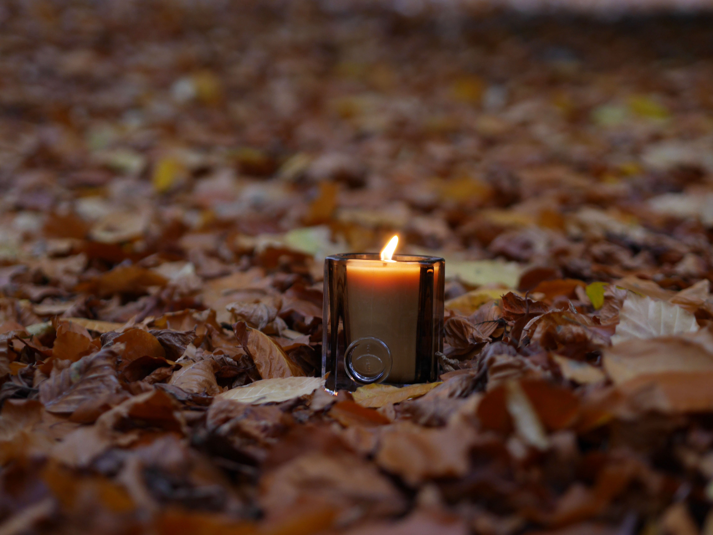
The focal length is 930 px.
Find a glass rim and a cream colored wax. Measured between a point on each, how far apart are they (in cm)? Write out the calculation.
Glass rim: pixel (394, 257), depth: about 67.9 cm
Cream colored wax: pixel (386, 310), depth: about 65.2 cm
Offset across the image: about 3.8 cm
Depth offset = 67.9 - 65.2 = 2.7 cm
Straight-line distance = sqrt(offset across the image^2 + depth offset^2) = sqrt(3.8^2 + 2.7^2) = 4.7 cm
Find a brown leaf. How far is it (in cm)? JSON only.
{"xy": [331, 484], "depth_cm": 50.3}
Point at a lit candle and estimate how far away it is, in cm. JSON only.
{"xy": [381, 318], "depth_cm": 65.4}
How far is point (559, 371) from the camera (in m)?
0.579
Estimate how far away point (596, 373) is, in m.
0.562
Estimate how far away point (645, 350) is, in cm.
55.6
